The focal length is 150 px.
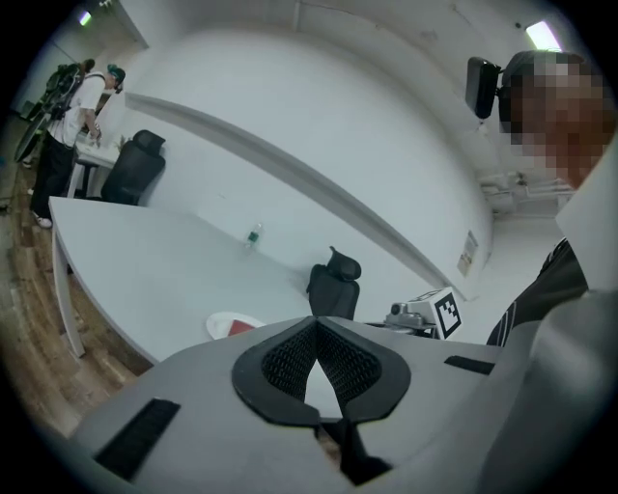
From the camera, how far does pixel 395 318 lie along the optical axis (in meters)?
0.189

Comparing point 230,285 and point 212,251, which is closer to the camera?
point 230,285

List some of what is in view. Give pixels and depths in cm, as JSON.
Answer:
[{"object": "small bottle", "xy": [253, 234], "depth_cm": 101.4}]

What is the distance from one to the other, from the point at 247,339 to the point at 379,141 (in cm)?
143.7

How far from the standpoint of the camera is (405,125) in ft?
3.351

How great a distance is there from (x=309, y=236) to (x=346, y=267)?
36.9 centimetres

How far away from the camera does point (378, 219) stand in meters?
1.120

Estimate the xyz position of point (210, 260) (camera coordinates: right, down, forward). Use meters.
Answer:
(-0.402, 0.060, 0.516)

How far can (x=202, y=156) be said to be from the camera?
92.5cm

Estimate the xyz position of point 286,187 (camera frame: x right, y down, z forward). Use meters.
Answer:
(-0.193, -0.449, 1.068)

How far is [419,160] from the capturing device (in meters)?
1.082

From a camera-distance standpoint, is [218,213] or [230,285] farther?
[218,213]

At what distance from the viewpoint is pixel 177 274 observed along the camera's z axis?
1.051ft

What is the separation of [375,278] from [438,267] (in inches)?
29.80

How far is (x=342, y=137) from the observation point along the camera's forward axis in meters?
0.947

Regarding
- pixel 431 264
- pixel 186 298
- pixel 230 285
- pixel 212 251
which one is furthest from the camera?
pixel 431 264

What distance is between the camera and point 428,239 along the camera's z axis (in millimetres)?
1176

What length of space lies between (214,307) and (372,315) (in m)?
1.419
